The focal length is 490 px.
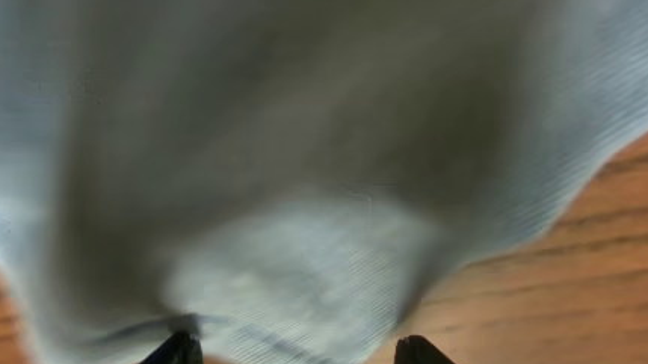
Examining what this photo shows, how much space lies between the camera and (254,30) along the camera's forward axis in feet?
0.212

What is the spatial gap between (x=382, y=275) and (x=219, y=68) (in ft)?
0.161

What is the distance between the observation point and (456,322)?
103 millimetres

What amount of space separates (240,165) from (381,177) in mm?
23

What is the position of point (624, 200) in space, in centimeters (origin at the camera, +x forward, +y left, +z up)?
(8.3, -4.9, -0.3)

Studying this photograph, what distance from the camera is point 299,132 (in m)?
0.076

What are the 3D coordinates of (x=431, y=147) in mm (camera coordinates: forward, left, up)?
(77, -17, 5)

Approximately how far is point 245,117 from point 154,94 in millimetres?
14

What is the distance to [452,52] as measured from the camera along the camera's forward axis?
0.221 ft

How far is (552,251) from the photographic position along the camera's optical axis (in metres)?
0.090

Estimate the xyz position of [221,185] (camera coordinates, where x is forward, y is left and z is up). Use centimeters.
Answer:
(8.1, 1.7, 0.0)

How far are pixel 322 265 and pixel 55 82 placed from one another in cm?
5.4

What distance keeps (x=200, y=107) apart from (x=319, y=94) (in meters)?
0.018

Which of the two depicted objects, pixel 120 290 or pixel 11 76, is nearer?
pixel 11 76

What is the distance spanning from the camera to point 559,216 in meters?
0.084

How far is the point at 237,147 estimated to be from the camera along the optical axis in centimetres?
7.7

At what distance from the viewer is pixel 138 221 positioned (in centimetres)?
8.6

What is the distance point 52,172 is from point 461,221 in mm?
70

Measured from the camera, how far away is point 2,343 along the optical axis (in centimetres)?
11.0

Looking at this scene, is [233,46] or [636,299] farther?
[636,299]

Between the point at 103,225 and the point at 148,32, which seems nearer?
the point at 148,32
